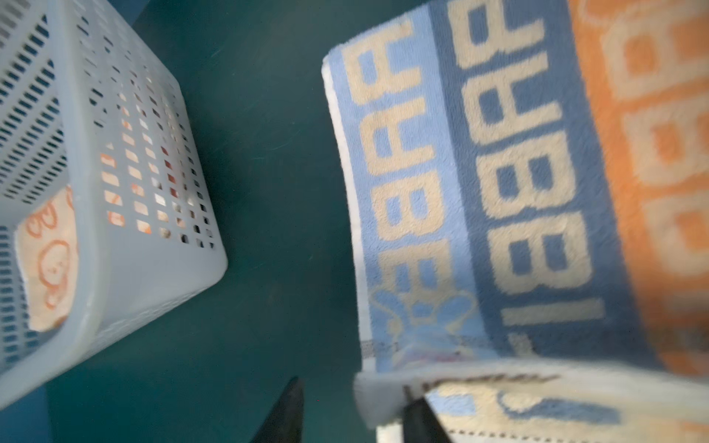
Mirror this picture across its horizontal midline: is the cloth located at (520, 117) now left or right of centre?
right

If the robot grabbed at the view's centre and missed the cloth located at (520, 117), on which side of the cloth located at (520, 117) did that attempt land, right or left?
left

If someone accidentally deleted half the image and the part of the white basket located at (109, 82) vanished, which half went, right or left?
left

